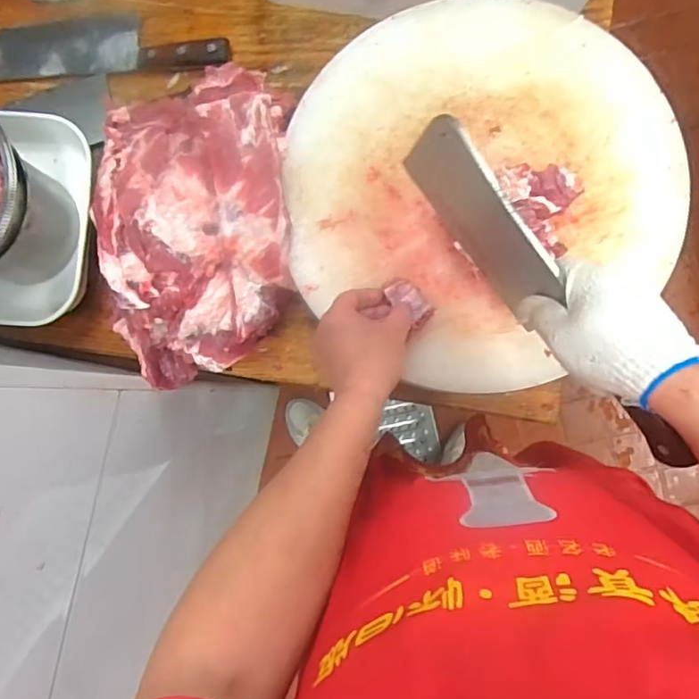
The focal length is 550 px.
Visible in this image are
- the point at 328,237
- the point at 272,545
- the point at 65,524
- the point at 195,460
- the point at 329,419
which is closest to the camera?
the point at 272,545

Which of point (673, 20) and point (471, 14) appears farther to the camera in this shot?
point (673, 20)

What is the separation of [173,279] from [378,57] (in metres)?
0.33

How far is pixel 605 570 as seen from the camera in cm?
29.2

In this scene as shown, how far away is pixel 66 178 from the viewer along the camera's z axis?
0.69 metres

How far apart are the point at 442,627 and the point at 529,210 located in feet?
1.28

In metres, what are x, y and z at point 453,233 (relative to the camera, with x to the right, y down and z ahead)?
(0.100, -0.111, 0.535)

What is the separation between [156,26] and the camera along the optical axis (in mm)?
723

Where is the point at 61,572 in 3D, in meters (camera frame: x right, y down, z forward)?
(-0.275, 0.213, 0.516)

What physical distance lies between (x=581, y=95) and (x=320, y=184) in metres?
0.29

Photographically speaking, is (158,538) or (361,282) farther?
(158,538)

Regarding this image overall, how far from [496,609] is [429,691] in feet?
0.22

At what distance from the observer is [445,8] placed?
607 millimetres

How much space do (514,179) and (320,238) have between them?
0.667 feet

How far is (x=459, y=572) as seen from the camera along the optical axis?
0.31m

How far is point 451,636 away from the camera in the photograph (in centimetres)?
26.2

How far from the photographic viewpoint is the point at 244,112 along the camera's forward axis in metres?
0.57

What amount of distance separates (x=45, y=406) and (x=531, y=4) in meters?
0.63

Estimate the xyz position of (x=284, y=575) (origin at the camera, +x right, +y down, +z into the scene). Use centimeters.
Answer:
(-4.3, 14.8, 35.9)

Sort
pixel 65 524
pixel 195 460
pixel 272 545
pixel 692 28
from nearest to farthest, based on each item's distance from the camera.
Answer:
1. pixel 272 545
2. pixel 65 524
3. pixel 195 460
4. pixel 692 28

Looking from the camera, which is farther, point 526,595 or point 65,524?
point 65,524

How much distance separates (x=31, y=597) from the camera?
47.3 centimetres

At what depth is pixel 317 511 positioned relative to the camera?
0.39m
